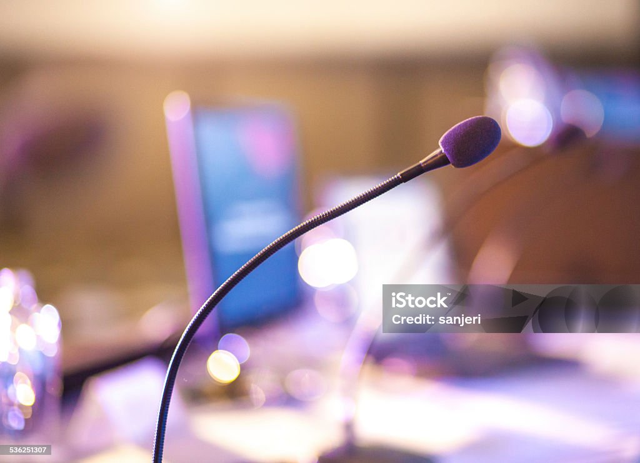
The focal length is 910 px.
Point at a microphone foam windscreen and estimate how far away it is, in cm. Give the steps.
Pixel: (470, 140)
Opposite edges: (445, 154), (499, 125)
Size in the image = √((499 - 445)² + (154 - 125)²) = 61 px
Physical size ≈ 2.9 cm
Distance from the camera = focal length × physical size / size in the image = 910 × 2.9 / 61 = 43.3 cm
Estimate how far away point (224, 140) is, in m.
0.64
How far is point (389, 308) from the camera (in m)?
0.57
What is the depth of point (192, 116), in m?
0.61
